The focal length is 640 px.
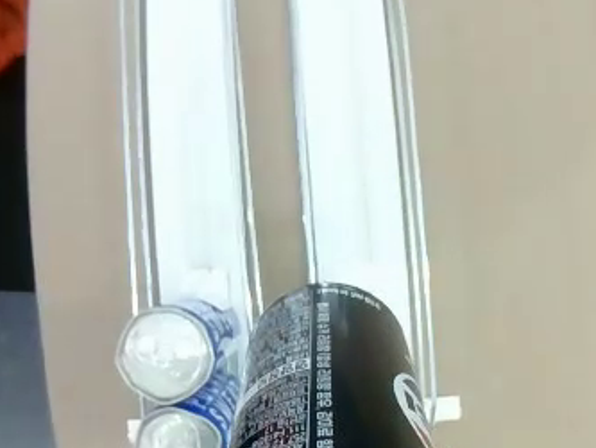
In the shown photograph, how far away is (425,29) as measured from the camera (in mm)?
481

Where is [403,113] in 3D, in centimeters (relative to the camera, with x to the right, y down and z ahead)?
(7.8, -8.3, 47.4)

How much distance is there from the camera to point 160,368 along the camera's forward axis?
1.065 ft

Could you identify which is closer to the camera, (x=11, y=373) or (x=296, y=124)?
(x=296, y=124)

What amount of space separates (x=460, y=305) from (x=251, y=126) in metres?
0.20

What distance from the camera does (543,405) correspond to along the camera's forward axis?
45.6cm

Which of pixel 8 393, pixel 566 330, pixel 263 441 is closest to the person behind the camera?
pixel 263 441

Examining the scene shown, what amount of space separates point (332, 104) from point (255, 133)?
60 mm

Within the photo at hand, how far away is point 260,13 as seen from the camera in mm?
483

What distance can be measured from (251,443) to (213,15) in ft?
1.35

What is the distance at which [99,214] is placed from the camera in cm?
47.4

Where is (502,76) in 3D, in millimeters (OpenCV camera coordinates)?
(156, -118, 478)

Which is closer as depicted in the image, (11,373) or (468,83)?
(468,83)

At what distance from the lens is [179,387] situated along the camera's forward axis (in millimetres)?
323

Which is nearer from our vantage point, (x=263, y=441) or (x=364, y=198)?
(x=263, y=441)

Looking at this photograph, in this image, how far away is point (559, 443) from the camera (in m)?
0.45

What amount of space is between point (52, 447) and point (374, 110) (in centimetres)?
123.0

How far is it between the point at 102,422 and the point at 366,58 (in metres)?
0.34

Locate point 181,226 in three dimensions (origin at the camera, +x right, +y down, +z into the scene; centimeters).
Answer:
(-8.5, 0.1, 46.7)

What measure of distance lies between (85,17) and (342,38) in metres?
0.20

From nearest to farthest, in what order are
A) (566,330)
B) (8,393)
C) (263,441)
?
(263,441), (566,330), (8,393)

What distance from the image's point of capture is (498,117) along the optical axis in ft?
1.56

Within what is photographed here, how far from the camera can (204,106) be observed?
1.558 feet
